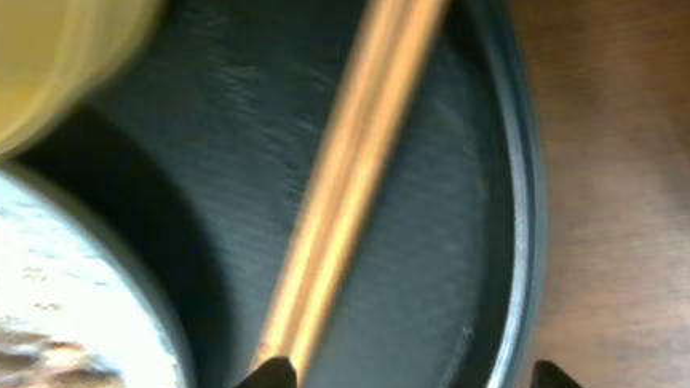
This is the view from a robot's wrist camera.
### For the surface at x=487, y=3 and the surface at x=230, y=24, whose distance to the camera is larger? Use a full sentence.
Between the surface at x=487, y=3 and the surface at x=230, y=24, the greater distance from the camera belongs to the surface at x=230, y=24.

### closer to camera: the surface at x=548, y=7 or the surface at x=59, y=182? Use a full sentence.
The nearer to the camera, of the surface at x=548, y=7 and the surface at x=59, y=182, is the surface at x=548, y=7.

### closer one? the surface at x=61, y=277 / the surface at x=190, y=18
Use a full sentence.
In this photo, of the surface at x=61, y=277 and the surface at x=190, y=18, the one closer to the camera is the surface at x=190, y=18.

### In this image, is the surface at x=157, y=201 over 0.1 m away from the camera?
yes

